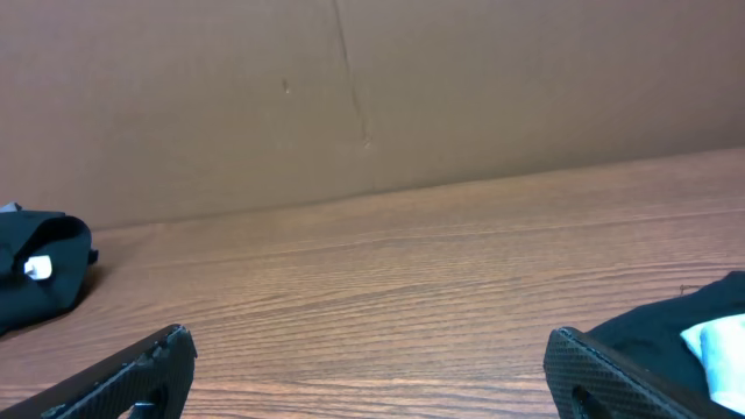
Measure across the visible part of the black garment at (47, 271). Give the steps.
True size ~ 15.1 cm
Endpoints: (47, 212), (47, 318)
Apparent size = 318 - 212 = 106 px
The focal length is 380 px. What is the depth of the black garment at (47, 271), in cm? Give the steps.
Distance from the camera = focal length * true size / apparent size = 380 * 15.1 / 106 = 54.1 cm
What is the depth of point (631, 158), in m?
0.576
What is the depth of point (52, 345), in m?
0.451
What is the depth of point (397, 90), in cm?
56.5
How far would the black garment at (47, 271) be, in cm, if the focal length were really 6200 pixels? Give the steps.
Distance from the camera = focal length * true size / apparent size = 6200 * 15.1 / 106 = 883.2 cm
